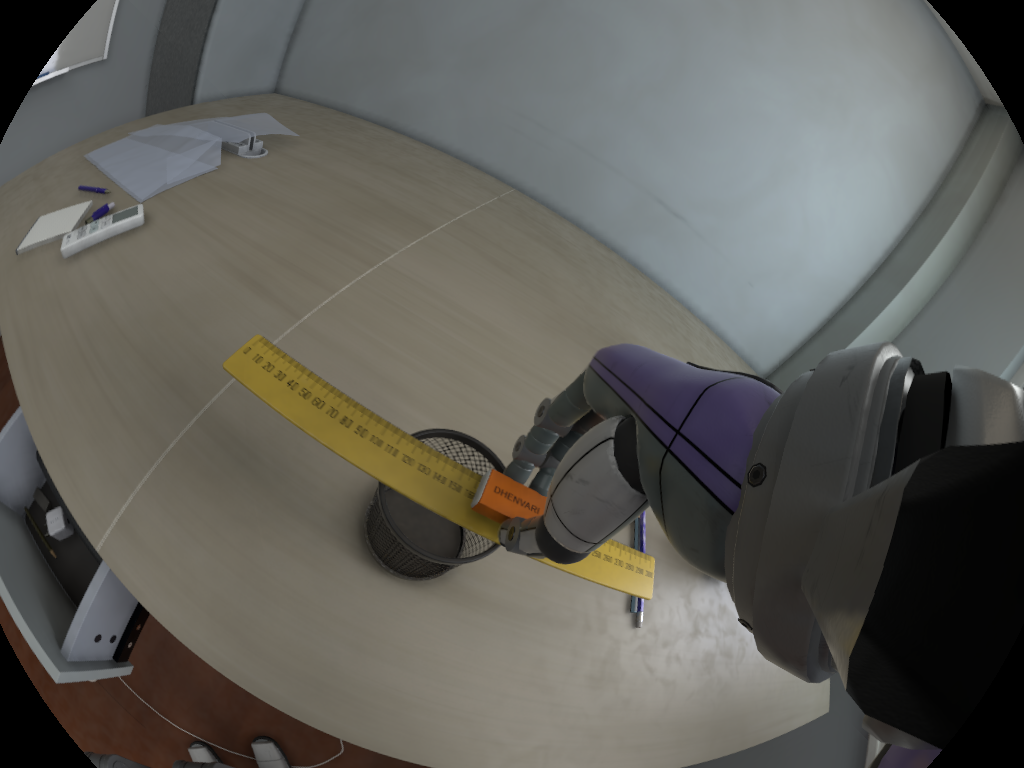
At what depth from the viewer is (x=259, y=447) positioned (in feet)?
0.718

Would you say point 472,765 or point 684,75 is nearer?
point 472,765

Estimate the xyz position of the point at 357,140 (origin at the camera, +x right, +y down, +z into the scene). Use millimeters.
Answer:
(-433, -682, 715)

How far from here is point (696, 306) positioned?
1050 millimetres

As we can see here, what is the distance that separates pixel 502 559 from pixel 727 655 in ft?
1.176

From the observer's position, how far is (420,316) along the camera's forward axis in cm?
40.2

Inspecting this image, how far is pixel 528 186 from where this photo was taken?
0.959 meters

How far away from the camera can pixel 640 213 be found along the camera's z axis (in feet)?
3.012

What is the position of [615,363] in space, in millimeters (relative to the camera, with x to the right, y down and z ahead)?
(35, -7, 112)

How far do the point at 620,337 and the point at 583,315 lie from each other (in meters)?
0.088

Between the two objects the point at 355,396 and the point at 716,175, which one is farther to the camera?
the point at 716,175

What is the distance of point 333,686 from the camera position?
141 mm

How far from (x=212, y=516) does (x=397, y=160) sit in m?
0.875

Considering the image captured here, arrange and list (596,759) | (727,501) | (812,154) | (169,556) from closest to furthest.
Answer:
(727,501) → (169,556) → (596,759) → (812,154)

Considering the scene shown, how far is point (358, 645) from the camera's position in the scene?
17.0 centimetres

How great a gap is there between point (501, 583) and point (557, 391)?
0.253 m

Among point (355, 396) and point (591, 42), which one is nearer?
point (355, 396)

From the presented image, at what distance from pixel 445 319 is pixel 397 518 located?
0.844ft

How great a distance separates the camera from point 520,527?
0.447 ft

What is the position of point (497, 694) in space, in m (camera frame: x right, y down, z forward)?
(-0.011, 0.238, 0.185)

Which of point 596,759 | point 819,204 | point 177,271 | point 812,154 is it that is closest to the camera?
point 596,759

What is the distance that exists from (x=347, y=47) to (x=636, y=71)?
100.6 centimetres

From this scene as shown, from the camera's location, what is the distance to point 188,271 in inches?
10.18
